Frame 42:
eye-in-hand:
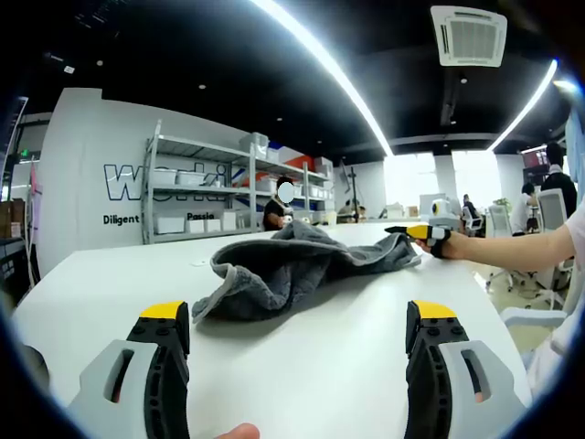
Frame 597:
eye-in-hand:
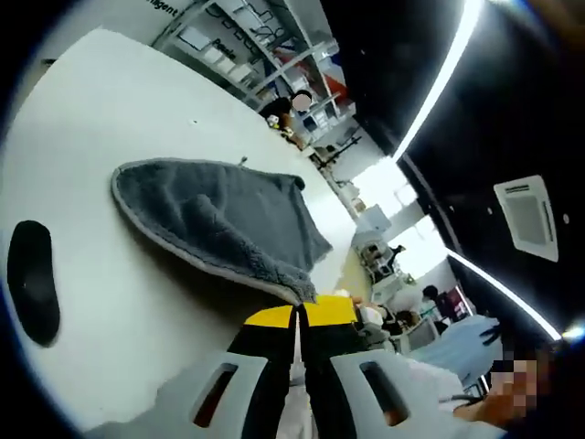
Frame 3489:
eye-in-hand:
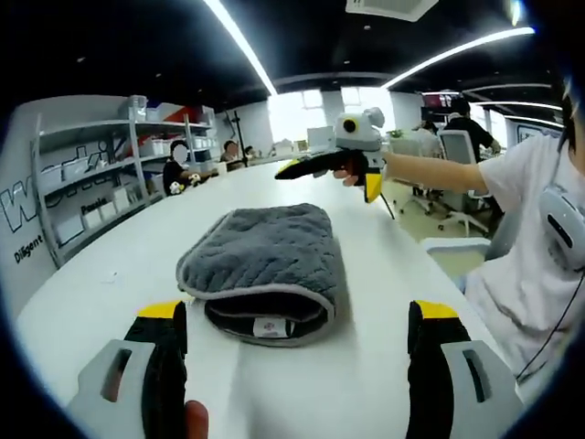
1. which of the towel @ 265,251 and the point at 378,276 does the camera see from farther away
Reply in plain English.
Farther: the point at 378,276
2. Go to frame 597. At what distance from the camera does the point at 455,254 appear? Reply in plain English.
Somewhere near 423.2 centimeters.
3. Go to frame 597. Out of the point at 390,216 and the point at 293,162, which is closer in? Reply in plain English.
The point at 293,162 is closer to the camera.
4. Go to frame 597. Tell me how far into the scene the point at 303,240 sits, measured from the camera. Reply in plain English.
Roughly 53.8 centimeters from the viewpoint.
